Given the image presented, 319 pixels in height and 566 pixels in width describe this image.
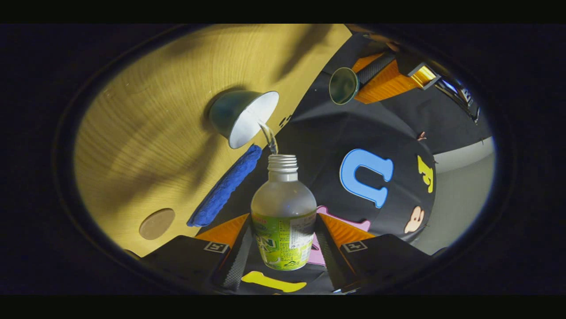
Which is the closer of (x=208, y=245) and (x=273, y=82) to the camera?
(x=208, y=245)

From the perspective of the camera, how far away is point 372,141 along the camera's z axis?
1.780 feet

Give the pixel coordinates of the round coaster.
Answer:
(156, 223)

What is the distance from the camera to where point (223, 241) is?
0.080 metres

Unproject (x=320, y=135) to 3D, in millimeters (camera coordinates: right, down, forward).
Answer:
(182, -192, 615)

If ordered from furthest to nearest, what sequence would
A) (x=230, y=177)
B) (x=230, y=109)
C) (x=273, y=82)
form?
(x=230, y=177) → (x=273, y=82) → (x=230, y=109)

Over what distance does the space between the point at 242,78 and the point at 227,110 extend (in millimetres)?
68

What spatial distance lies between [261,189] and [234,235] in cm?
5.4

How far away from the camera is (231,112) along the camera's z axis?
10.6 cm

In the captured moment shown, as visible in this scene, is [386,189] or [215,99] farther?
[386,189]

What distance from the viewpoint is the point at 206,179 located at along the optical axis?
230mm

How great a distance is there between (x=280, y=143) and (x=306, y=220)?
0.506 metres

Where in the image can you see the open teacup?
(245, 116)

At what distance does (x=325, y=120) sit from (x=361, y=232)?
63.4 centimetres

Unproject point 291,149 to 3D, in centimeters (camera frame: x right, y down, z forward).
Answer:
(3.5, -10.1, 56.3)

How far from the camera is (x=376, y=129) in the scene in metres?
0.515

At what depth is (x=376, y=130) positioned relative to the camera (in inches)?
20.34

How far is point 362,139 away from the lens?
558 millimetres

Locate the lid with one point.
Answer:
(343, 85)

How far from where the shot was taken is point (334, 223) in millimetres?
112
